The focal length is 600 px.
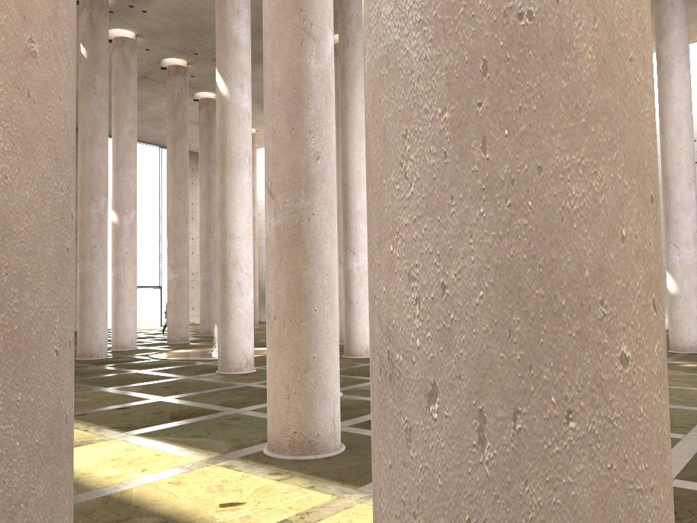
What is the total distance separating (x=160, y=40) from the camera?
2078cm

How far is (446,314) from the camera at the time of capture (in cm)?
141

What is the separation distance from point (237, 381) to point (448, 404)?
1090 cm

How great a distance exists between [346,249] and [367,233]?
47.1 ft

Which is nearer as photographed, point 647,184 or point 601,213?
point 601,213

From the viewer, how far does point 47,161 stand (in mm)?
2161

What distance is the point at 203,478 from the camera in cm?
558

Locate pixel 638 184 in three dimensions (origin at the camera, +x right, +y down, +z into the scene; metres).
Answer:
(0.68, -0.18, 1.42)

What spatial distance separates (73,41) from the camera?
2.38 m

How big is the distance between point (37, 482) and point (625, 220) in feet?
6.65

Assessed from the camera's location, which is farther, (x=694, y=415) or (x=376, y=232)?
(x=694, y=415)

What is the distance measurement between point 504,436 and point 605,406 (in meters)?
0.23

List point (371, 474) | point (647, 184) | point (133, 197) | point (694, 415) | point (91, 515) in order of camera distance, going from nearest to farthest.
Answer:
1. point (647, 184)
2. point (91, 515)
3. point (371, 474)
4. point (694, 415)
5. point (133, 197)

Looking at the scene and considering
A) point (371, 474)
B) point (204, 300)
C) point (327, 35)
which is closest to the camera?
point (371, 474)

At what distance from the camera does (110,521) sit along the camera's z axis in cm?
455

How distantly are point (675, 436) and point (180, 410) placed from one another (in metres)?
6.53

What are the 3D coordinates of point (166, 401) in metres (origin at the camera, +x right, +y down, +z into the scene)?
(-2.94, 2.26, 9.73)

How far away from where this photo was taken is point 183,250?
2217cm

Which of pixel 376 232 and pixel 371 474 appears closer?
pixel 376 232

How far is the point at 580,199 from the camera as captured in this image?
4.45 feet

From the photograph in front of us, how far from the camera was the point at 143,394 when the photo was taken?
10.5m

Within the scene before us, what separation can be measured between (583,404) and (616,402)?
0.08 meters

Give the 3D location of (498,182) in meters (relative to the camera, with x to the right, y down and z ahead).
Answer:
(0.34, -0.18, 1.37)
